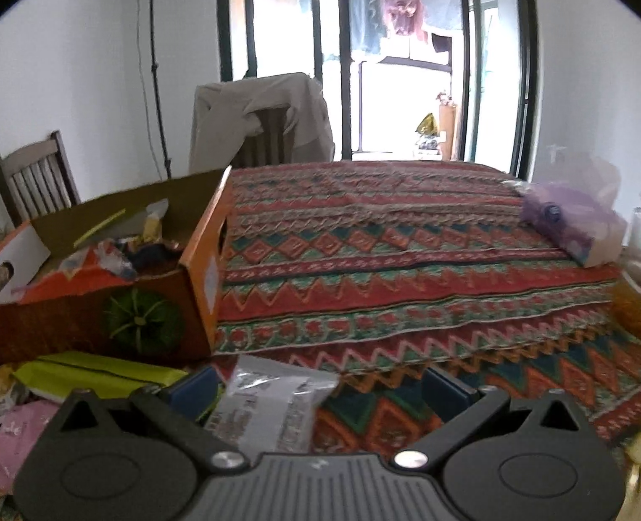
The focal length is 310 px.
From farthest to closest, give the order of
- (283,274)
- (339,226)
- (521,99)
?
(521,99), (339,226), (283,274)

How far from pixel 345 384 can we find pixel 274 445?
0.06m

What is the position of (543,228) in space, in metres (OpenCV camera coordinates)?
(0.291, -0.051, 0.332)

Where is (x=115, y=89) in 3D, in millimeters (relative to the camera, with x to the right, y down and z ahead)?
(-1139, -1006, 1285)

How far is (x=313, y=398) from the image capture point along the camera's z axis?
151mm

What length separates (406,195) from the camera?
0.44m

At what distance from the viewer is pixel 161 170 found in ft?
5.38

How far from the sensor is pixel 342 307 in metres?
0.23

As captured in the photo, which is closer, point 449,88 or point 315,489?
point 315,489

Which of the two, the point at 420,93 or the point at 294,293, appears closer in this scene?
the point at 294,293

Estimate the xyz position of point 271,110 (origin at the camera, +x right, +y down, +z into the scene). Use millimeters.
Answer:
(-175, -545, 1032)

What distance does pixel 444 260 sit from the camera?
0.28 meters

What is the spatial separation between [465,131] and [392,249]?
224.1 cm

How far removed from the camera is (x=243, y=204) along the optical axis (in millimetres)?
427

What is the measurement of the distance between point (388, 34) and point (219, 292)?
2.65 m

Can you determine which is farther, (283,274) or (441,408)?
(283,274)

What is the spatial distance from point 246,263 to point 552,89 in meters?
2.86

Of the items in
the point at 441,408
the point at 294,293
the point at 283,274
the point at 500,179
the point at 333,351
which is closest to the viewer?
the point at 441,408

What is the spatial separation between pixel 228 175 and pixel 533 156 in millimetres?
2723

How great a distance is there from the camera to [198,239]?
181mm

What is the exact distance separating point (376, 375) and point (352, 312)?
0.196 feet

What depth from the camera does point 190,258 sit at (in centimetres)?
16.1

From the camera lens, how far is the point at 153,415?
65 millimetres
